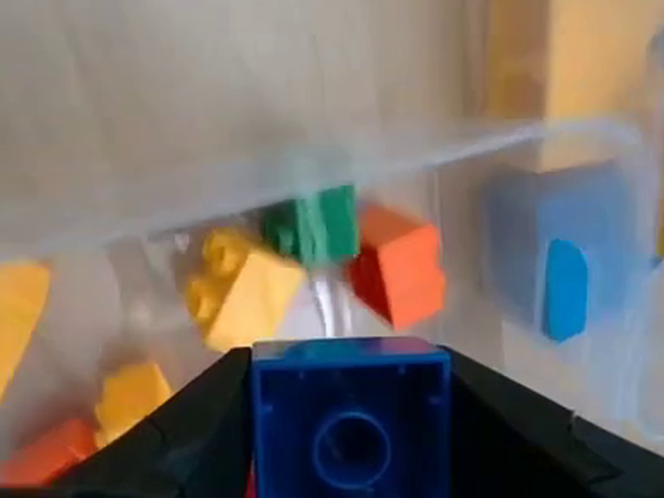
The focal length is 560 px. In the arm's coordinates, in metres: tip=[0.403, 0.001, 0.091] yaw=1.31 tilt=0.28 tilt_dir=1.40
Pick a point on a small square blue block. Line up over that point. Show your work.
Small square blue block: at (347, 392)
Spot straight below the gripper: (335, 384)
Error right in the picture ≈ -0.004 m
Error up in the picture ≈ 0.008 m
Picture right, in the arm's axes = (cos(yaw), sin(yaw)) = (cos(1.31), sin(1.31)) = (0.258, 0.966)
Picture up, in the arm's axes = (-sin(yaw), cos(yaw)) = (-0.966, 0.258)
Move = error right × picture right + error up × picture up = -0.004 × (0.258, 0.966) + 0.008 × (-0.966, 0.258) = (-0.009, -0.002) m
Target = tip + move = (0.403, 0.001) + (-0.009, -0.002) = (0.394, -0.001) m
Length of the move = √((-0.009)² + (-0.002)²) = 0.009 m
Lined up already (within 0.02 m)? 0.009 < 0.02, so yes
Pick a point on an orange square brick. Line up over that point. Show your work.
Orange square brick: at (397, 277)
Spot straight below the gripper: (335, 384)
Error right in the picture ≈ 0.046 m
Error up in the picture ≈ -0.002 m
Picture right, in the arm's axes = (cos(yaw), sin(yaw)) = (cos(1.31), sin(1.31)) = (0.258, 0.966)
Picture up, in the arm's axes = (-sin(yaw), cos(yaw)) = (-0.966, 0.258)
Move = error right × picture right + error up × picture up = 0.046 × (0.258, 0.966) + (-0.002) × (-0.966, 0.258) = (0.014, 0.044) m
Target = tip + move = (0.403, 0.001) + (0.014, 0.044) = (0.417, 0.045) m
Length of the move = √(0.014² + 0.044²) = 0.046 m
Lined up already (within 0.02 m)? 0.046 ≥ 0.02, so no
